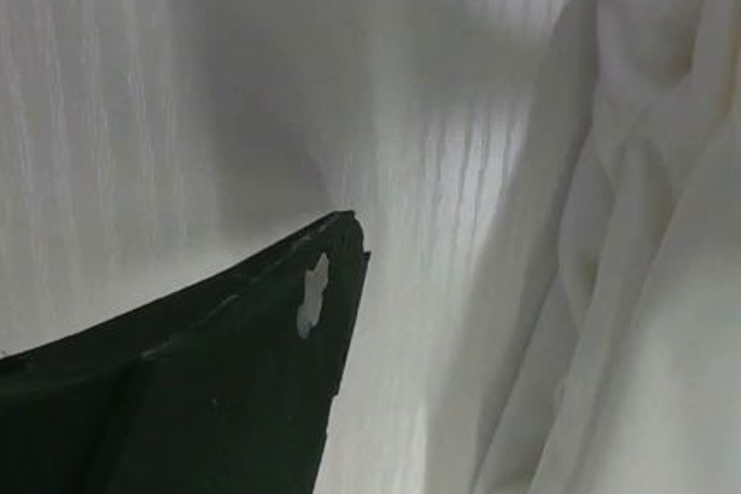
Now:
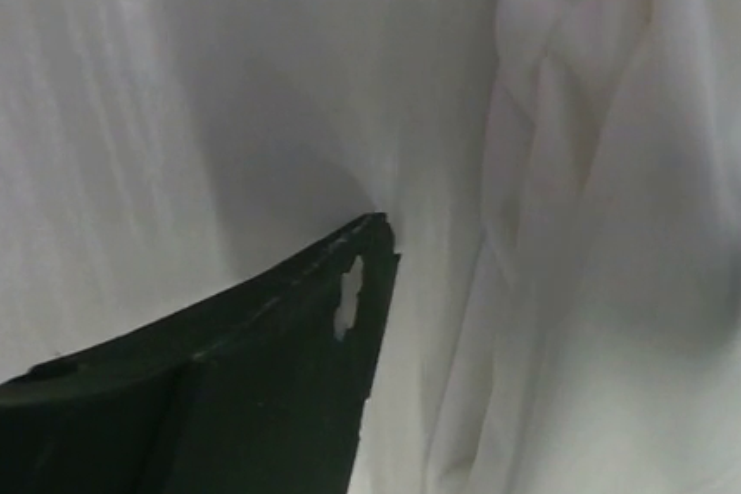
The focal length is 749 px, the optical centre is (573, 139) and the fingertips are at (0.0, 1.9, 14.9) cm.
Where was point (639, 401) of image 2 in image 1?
[684, 429]
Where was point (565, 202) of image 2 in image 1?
[639, 257]
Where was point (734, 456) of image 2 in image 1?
out of view
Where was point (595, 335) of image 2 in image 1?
[653, 370]
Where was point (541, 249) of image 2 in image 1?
[608, 296]
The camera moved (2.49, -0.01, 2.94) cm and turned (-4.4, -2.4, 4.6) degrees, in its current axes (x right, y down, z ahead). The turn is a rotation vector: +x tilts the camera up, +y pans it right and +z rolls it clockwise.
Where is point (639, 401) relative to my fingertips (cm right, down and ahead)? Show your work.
Match in image 1: (684, 429)
Lens distortion: small
With the camera's turn undone = (684, 429) rotated by (4.4, 2.4, -4.6) degrees = (733, 356)
Shift in x = 733 - 639 = 94 px
Pixels from centre = 733 - 573 = 160 px
Depth = (focal length · move right - pixels from centre · move ahead) / shift = (749 · 2.49 - 160 · 2.94) / 94 = (1865.01 - 470.4) / 94 = 1394.61 / 94 = 14.8 cm
Right of the camera = (x - centre x) · depth / focal length = (639 - 573) · 14.8 / 749 = 1.3 cm
Down from the camera = (y - centre y) · depth / focal length = (401 - 139) · 14.8 / 749 = 5.2 cm
Offset = (right, down, depth) - fingertips = (1.3, 5.2, 14.8) - (0.0, 1.9, 14.9) = (1.3, 3.3, -0.1) cm
Between the fingers? no
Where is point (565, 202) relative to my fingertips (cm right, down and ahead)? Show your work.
Match in image 1: (639, 257)
Lens distortion: small
With the camera's turn undone = (639, 257) rotated by (4.4, 2.4, -4.6) degrees = (677, 192)
Shift in x = 677 - 565 = 112 px
Pixels from centre = 677 - 573 = 104 px
Depth = (focal length · move right - pixels from centre · move ahead) / shift = (749 · 2.49 - 104 · 2.94) / 112 = (1865.01 - 305.76) / 112 = 1559.25 / 112 = 13.9 cm
Right of the camera = (x - centre x) · depth / focal length = (565 - 573) · 13.9 / 749 = -0.1 cm
Down from the camera = (y - centre y) · depth / focal length = (202 - 139) · 13.9 / 749 = 1.2 cm
Offset = (right, down, depth) - fingertips = (-0.1, 1.2, 13.9) - (0.0, 1.9, 14.9) = (-0.1, -0.7, -1.0) cm
Between the fingers? maybe
